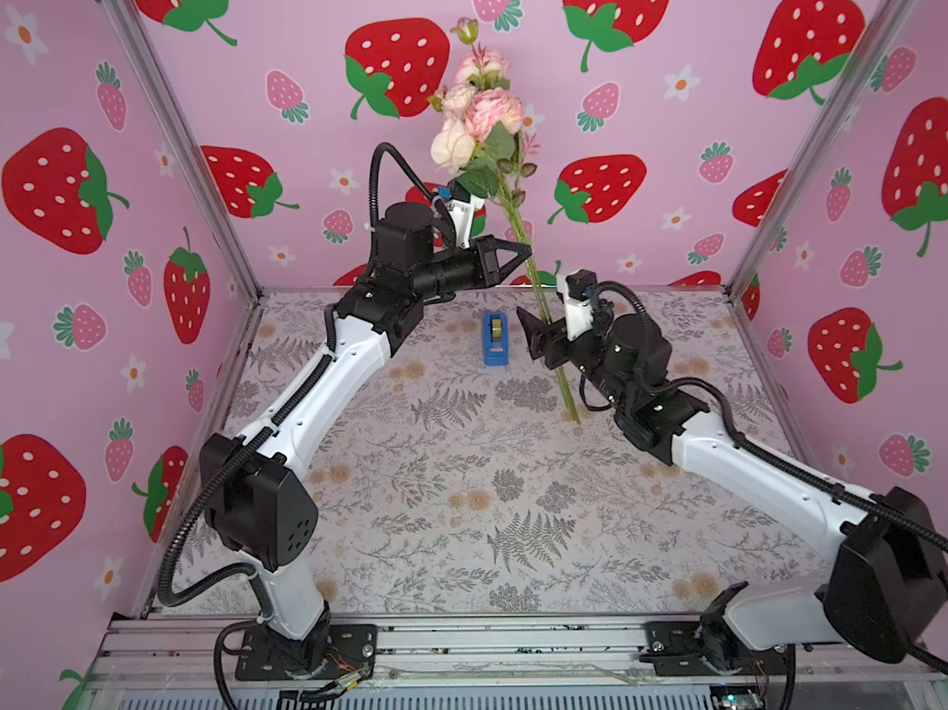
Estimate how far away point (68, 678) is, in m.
0.695
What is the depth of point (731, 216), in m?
1.127
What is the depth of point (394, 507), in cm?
89.9
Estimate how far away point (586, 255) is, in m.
1.198
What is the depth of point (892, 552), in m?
0.414
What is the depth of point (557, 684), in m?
0.727
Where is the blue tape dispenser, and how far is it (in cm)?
(496, 325), 108.5 cm
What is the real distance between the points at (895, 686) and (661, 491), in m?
0.397
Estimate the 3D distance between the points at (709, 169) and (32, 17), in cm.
111.8
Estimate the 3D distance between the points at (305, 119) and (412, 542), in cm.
78.7
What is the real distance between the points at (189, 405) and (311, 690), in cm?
56.7
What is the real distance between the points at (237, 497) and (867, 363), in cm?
98.1
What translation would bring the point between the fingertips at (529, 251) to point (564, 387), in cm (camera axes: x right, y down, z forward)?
6.4, 20.0, 8.0
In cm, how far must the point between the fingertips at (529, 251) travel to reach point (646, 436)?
29.4
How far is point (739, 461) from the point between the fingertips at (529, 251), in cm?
37.0
